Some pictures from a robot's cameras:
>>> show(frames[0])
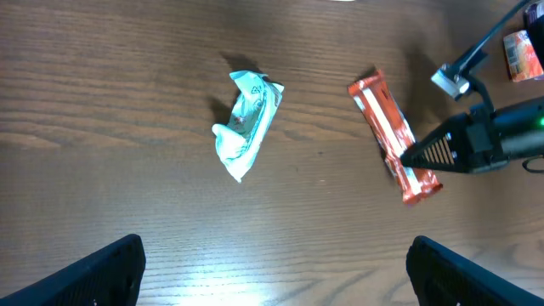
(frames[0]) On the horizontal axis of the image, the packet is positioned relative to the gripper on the right.
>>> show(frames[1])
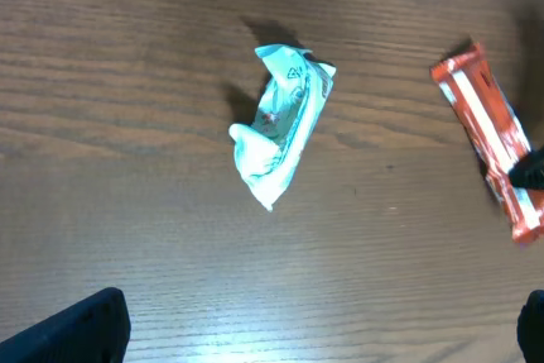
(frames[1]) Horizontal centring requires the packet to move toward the left.
